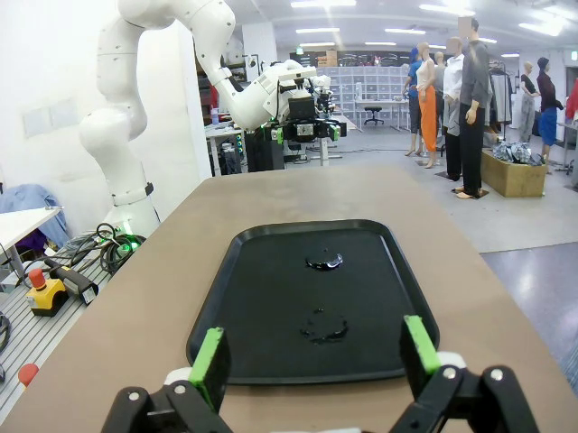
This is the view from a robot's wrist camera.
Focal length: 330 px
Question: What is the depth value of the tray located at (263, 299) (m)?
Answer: Around 0.395 m.

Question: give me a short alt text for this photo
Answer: black tray on a table in a robot lab

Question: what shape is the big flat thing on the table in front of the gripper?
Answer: rectangle with rounded corners

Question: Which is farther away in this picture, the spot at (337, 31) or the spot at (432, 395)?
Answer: The spot at (337, 31).

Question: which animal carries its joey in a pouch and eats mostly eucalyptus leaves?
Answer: the koala

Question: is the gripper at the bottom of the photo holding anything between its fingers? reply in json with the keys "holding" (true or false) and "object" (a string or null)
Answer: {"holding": false, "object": null}

